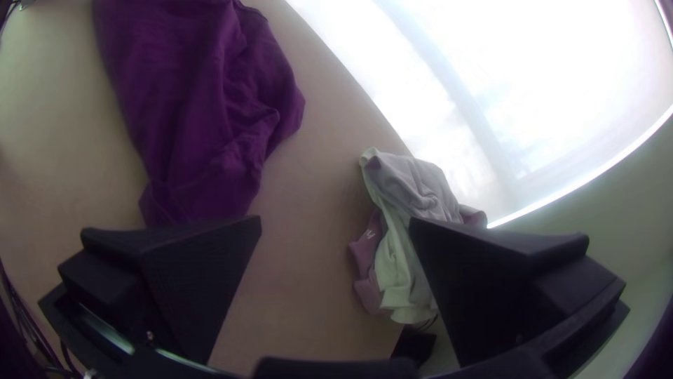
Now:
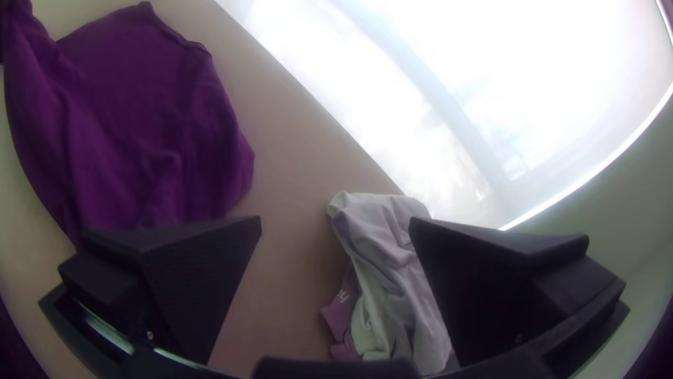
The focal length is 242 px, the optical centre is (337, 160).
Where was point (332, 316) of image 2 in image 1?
[359, 250]
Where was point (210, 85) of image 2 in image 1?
[270, 42]
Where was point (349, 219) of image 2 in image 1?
[382, 162]
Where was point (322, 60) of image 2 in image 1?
[354, 43]
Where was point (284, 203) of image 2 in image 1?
[325, 148]
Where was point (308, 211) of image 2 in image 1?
[343, 159]
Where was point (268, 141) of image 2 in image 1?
[313, 97]
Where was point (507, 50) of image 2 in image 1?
[520, 52]
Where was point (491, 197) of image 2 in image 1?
[496, 186]
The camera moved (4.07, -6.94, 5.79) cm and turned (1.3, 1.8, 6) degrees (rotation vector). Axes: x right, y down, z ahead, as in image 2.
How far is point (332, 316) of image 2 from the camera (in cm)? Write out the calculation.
Same point in image 1: (359, 250)
Lens distortion: too large to triangulate
Depth ≈ 26.5 cm
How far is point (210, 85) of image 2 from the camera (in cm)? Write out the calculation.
Same point in image 1: (270, 42)
Lens distortion: too large to triangulate
Depth ≈ 30.8 cm
